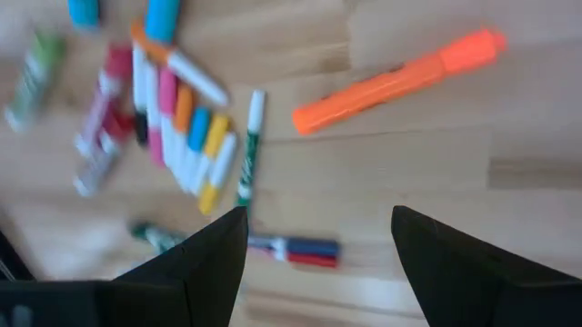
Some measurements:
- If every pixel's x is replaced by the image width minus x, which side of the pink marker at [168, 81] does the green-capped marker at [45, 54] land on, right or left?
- Right.
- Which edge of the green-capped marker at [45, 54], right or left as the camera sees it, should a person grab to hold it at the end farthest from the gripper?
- Left.
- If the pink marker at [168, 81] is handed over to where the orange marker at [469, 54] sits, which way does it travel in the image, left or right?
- Right.
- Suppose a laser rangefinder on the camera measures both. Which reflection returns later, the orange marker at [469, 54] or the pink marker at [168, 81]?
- The pink marker.
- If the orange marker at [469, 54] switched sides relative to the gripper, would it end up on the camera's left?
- Yes.
